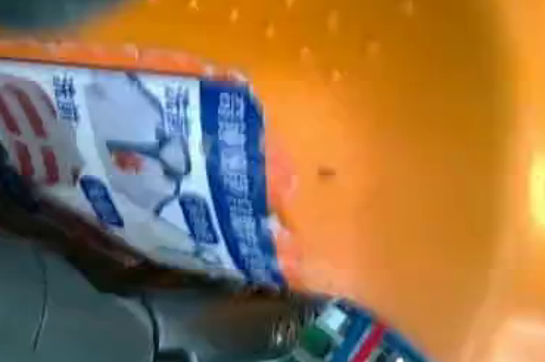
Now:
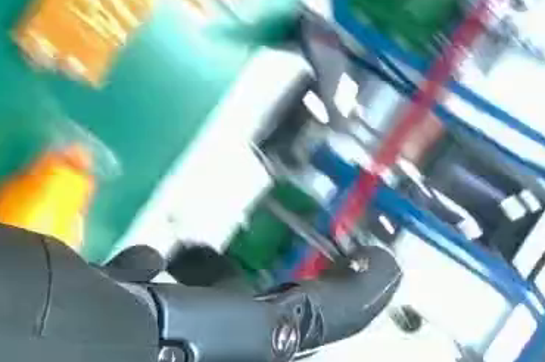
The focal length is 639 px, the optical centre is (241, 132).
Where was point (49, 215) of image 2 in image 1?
hidden
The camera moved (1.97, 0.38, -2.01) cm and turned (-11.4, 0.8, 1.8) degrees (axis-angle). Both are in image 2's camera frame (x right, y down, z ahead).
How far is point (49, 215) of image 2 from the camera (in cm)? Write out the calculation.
In image 1: hidden, so can't triangulate
Depth by eye ≈ 50.0 cm
